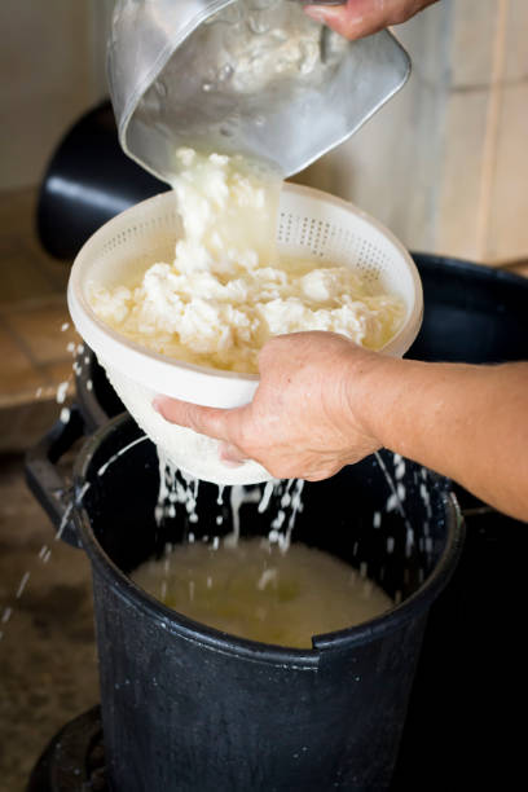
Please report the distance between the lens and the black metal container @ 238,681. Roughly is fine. Maybe 115 centimeters.
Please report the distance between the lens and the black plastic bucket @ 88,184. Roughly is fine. Maybe 197 centimeters.
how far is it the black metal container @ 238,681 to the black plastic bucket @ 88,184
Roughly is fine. 97 centimeters
